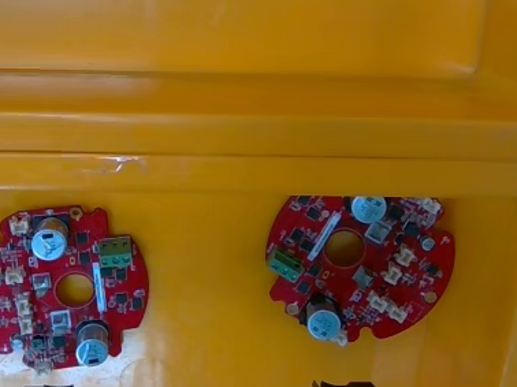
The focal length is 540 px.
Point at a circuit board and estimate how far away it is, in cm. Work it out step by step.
Pixel: (398, 263)
Opposite edges: (271, 268), (451, 272)
Apparent size = sqrt((451 - 271)^2 + (272 - 268)^2) = 180 px
Actual size ≈ 8.9 cm
Depth = focal length * actual size / apparent size = 540 * 8.9 / 180 = 26.7 cm
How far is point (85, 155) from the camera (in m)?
0.195
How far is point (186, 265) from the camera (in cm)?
27.8
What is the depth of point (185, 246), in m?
0.275
